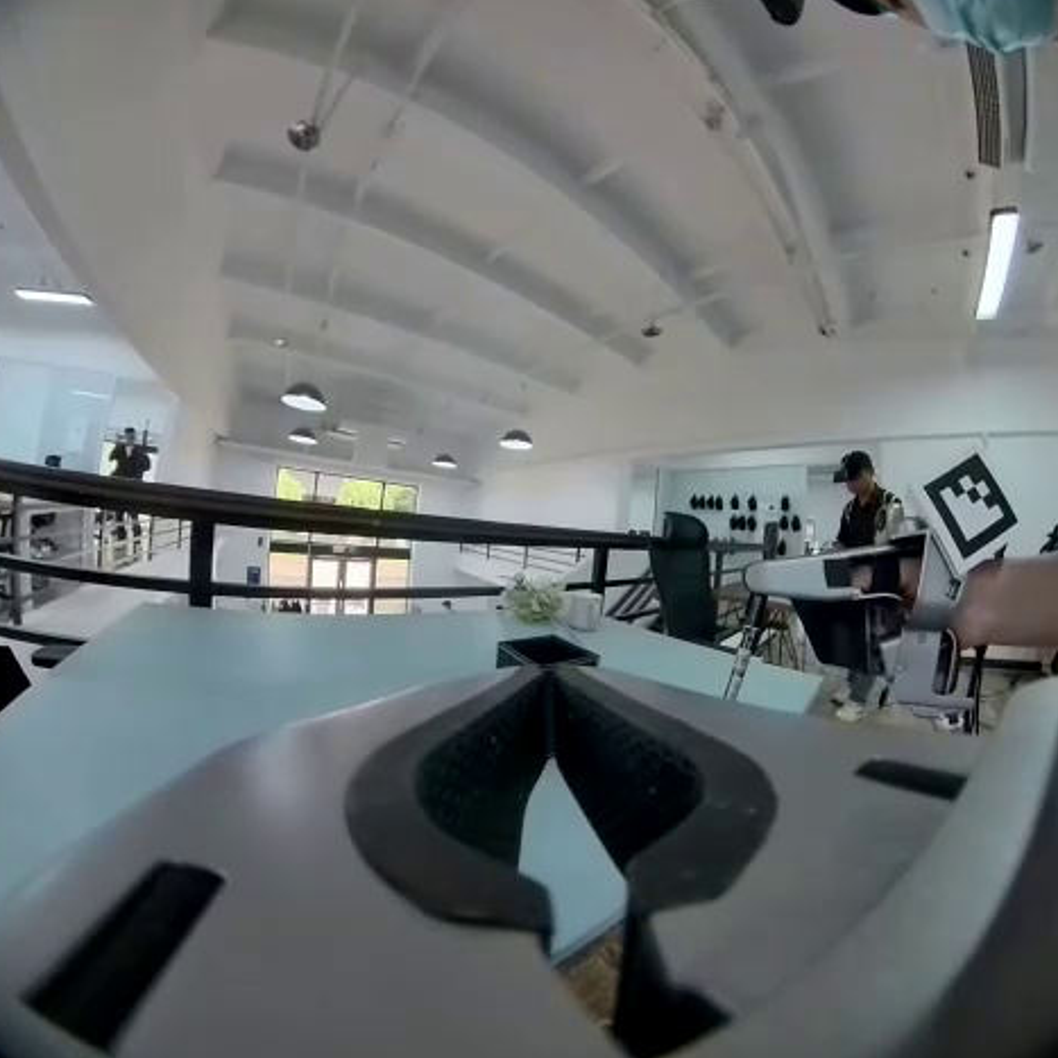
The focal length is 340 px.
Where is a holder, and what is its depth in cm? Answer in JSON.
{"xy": [547, 651], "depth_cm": 46.1}
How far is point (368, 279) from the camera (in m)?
3.703
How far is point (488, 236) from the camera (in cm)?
318.9
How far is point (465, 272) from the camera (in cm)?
372.2
